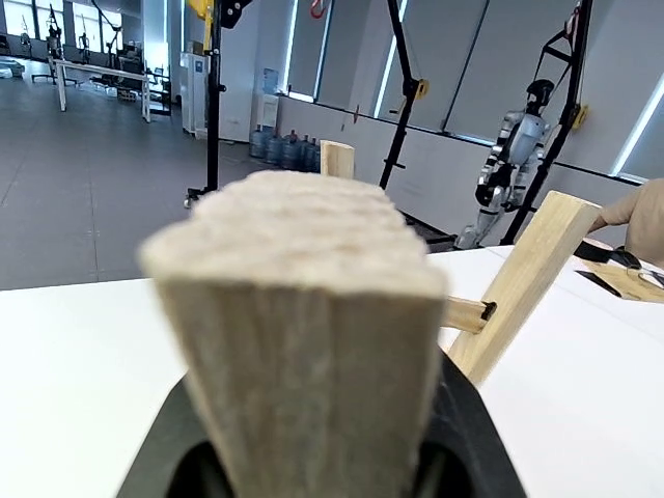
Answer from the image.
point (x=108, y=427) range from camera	24.5 cm
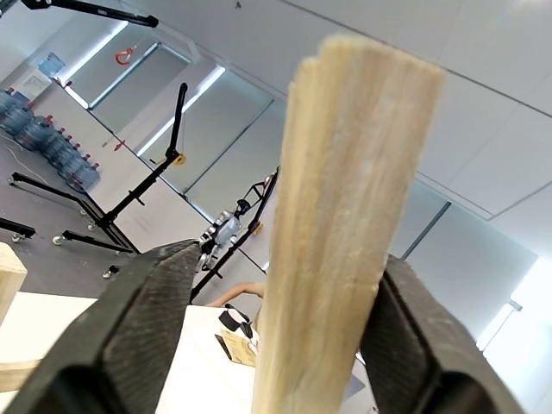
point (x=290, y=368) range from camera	7.5 cm
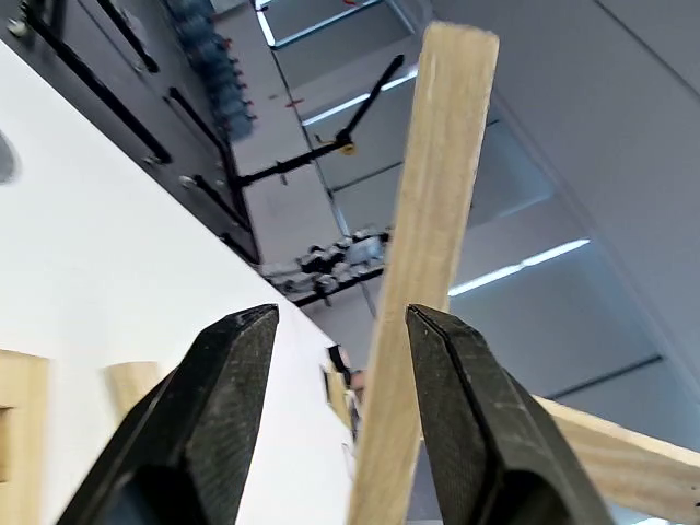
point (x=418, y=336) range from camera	9.0 cm
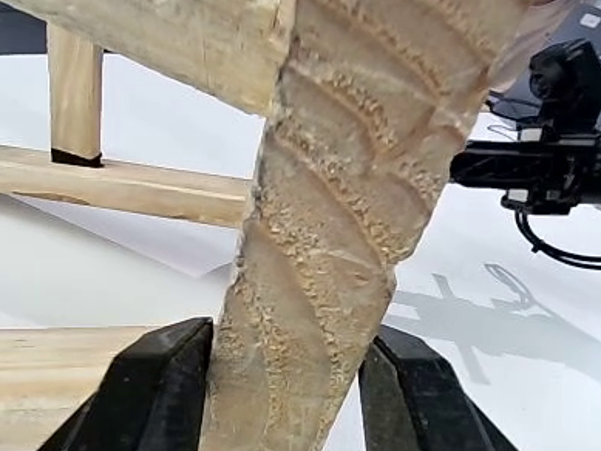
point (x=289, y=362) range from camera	8.7 cm
